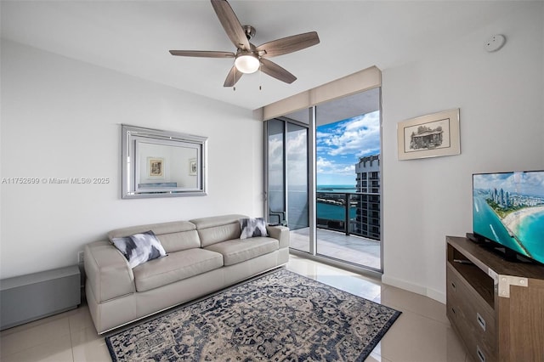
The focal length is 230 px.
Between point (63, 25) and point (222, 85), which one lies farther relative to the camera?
point (222, 85)

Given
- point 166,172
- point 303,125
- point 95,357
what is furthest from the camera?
point 303,125

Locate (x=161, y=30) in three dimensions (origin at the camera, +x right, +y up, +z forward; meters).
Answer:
(-1.01, 1.39, 2.11)

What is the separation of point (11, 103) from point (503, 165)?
15.2 feet

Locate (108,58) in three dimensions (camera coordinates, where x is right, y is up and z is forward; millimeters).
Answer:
(-1829, 1373, 2559)

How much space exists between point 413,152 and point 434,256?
1149 millimetres

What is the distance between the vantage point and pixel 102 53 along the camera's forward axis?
8.06ft

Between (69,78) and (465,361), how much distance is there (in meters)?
4.43

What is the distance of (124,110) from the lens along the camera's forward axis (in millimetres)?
2914

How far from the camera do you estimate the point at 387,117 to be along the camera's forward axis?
112 inches

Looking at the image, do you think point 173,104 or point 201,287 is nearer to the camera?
point 201,287

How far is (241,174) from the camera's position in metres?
4.21

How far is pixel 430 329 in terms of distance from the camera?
6.44 feet

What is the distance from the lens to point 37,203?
2352 millimetres

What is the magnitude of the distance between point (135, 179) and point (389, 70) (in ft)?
11.4

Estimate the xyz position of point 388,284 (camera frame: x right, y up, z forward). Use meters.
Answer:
(1.43, -1.27, 2.82)

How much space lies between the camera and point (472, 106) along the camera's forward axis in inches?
86.4

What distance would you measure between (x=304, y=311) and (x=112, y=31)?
10.5 ft

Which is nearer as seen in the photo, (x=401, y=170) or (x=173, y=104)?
(x=401, y=170)

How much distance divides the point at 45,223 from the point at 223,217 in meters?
2.03

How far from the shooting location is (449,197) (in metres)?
2.36

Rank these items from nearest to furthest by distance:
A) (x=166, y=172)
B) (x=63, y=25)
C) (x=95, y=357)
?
1. (x=95, y=357)
2. (x=63, y=25)
3. (x=166, y=172)

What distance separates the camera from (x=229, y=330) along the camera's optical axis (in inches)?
77.5
